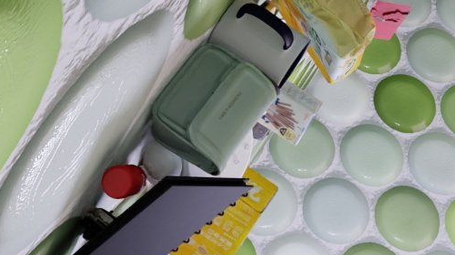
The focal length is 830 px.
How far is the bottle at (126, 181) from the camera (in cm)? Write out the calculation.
Edge pixels: (100, 181), (146, 181)
Physical span ≈ 5.2 cm
Apparent span = 146 − 100 = 46 px
Depth = focal length × physical span / apparent span = 830 × 5.2 / 46 = 93.8 cm
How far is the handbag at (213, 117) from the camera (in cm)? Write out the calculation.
Edge pixels: (245, 61), (175, 154)
Physical span ≈ 13.0 cm
Apparent span = √((245 − 175)² + (154 − 61)²) = 116 px
Depth = focal length × physical span / apparent span = 830 × 13.0 / 116 = 93.0 cm
